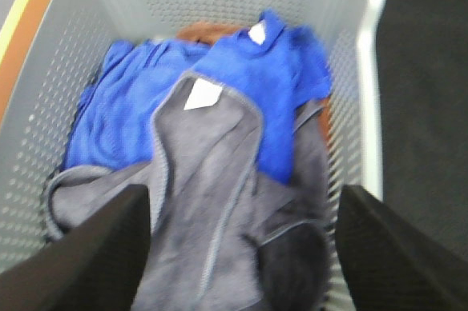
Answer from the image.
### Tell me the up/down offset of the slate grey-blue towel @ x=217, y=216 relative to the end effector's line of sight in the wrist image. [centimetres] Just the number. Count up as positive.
-11.6

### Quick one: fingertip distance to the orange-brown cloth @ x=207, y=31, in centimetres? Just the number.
35.8

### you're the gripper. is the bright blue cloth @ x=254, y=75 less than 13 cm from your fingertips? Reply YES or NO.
NO

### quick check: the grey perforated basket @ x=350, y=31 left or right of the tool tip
right

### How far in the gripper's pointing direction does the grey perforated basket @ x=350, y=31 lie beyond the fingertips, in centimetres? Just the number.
23.8

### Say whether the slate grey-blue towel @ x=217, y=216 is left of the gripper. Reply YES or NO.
YES

